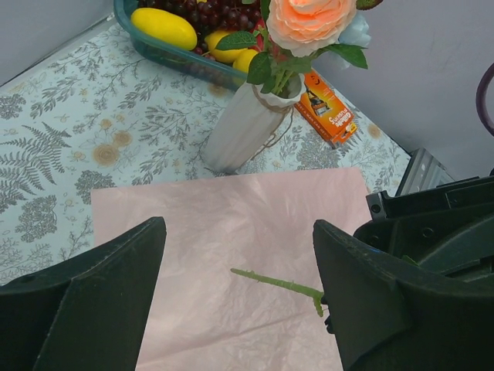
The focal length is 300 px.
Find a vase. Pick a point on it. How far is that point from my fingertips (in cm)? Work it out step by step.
Where the fingertips would meet: pixel (238, 225), depth ≈ 14.9 cm
Vase: pixel (255, 114), depth ≈ 39.9 cm
Forward = object depth − fingertip depth = 39.9 − 14.9 = 25.0 cm
Right of the fingertips ≈ 2.0 cm
Down from the fingertips ≈ -11.6 cm
Straight-line distance = √(forward² + right² + down²) = √(25.0² + 2.0² + (-11.6)²) = 27.6 cm
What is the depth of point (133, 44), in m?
0.586
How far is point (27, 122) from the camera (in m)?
0.481
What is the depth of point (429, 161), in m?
0.801
